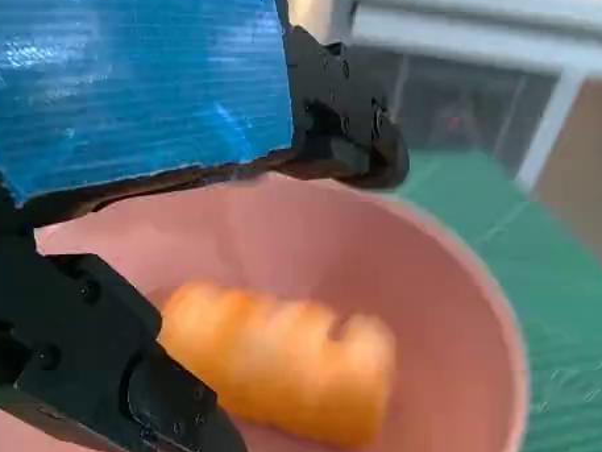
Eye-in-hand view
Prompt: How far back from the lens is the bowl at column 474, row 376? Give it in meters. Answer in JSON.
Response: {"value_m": 0.21}

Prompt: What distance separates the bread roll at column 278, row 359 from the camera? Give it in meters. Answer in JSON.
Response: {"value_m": 0.22}

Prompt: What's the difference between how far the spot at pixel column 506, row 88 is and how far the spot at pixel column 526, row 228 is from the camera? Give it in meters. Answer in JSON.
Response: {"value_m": 0.83}

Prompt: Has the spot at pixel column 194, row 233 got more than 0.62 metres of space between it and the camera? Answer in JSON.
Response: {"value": false}

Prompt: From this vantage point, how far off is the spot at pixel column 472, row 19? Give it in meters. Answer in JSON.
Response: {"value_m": 0.96}

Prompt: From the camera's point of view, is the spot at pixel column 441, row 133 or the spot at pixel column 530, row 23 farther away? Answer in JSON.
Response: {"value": "spot at pixel column 441, row 133"}

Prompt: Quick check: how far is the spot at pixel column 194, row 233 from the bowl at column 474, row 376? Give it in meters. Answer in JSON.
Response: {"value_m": 0.15}

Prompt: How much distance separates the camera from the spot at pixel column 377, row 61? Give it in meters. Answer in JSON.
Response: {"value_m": 1.13}

